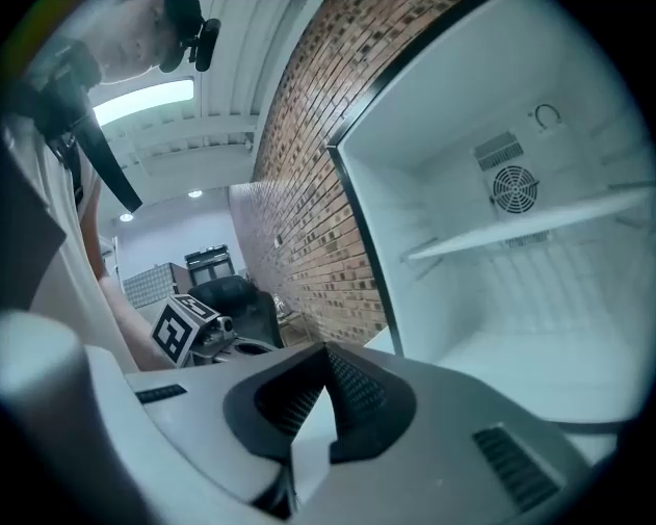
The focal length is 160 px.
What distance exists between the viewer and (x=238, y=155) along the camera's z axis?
1.622 meters

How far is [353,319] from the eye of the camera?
94.6 centimetres

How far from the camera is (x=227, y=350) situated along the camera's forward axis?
0.160m

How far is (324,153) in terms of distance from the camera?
0.722 metres

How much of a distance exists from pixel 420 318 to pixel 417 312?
1.7 cm

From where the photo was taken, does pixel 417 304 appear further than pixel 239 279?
No

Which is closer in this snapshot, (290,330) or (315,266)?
(315,266)

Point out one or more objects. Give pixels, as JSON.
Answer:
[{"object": "shelf", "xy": [534, 228]}, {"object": "small round fan", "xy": [510, 188]}]

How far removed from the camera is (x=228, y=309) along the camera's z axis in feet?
2.229

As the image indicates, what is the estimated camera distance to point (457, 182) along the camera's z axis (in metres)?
0.238

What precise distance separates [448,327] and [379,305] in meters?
0.458

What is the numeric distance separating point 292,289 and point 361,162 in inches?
62.52

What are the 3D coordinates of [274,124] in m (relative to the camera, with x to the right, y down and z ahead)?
(-0.434, -1.172, 1.021)

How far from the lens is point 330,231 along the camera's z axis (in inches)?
35.00

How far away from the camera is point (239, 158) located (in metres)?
1.628

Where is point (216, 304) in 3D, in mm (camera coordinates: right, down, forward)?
(-544, 206, 651)

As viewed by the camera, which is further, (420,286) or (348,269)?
(348,269)

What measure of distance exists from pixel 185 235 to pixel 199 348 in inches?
190.41
